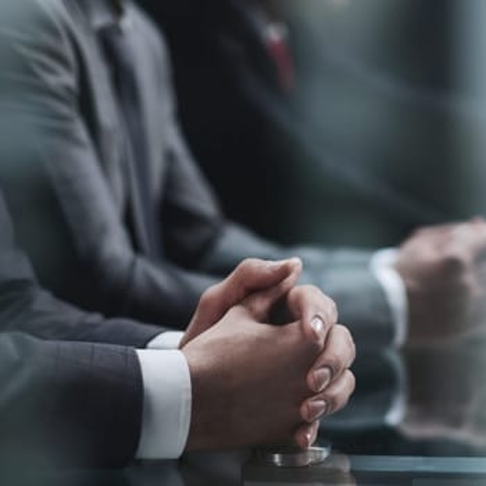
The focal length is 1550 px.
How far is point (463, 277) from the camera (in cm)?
147.5
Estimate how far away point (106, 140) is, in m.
1.309
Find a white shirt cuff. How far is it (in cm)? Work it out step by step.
Pixel: (164, 404)
Opposite edges: (163, 458), (165, 350)
Span in pixels = sqrt((165 - 163)^2 + (458 - 350)^2) = 108 px
Real span ≈ 7.3 cm
Distance from the camera = focal length * real span / span in pixels = 1550 * 7.3 / 108 = 104.8 cm
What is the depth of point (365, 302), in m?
1.414
